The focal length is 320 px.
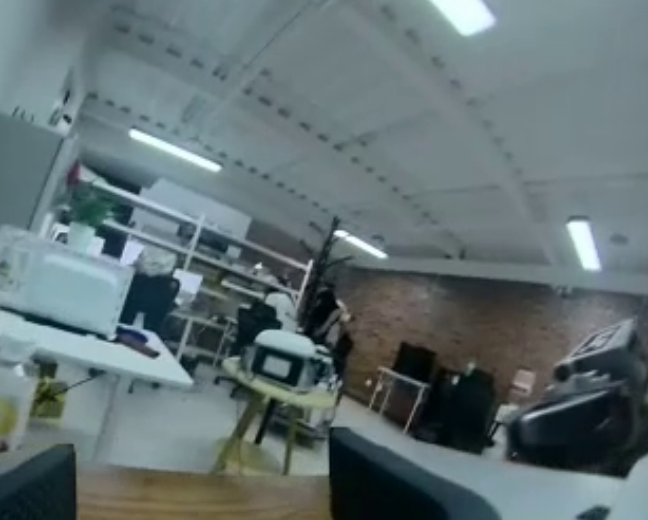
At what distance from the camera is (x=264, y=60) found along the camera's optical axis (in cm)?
237.1

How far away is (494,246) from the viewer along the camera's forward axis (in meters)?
4.76

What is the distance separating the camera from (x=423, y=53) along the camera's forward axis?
2.10 meters

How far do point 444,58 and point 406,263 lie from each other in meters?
4.10

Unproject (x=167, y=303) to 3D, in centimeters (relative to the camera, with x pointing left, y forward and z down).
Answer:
(125.8, 237.4, 35.3)

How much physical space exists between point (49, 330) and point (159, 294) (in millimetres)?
1695

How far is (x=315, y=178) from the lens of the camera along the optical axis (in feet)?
14.58

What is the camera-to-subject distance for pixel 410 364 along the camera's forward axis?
16.382 ft

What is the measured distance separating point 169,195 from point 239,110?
178.4 cm

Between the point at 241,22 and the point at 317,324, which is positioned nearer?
the point at 241,22

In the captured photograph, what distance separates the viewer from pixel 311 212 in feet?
17.68

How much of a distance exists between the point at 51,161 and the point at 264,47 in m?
1.90

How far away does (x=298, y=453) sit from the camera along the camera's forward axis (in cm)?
237.1

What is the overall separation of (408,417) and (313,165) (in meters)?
3.85

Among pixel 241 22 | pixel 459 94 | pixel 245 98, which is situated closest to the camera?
pixel 241 22

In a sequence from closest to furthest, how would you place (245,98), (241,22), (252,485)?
(252,485), (241,22), (245,98)

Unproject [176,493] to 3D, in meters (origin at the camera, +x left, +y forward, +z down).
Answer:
(0.187, 0.354, 0.341)

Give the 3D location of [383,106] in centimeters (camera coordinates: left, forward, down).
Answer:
(-56.1, 278.7, -130.8)

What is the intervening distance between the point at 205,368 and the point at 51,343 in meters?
3.37

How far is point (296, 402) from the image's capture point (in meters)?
1.34

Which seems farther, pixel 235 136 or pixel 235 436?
pixel 235 136

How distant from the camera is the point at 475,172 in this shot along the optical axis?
335.1 cm
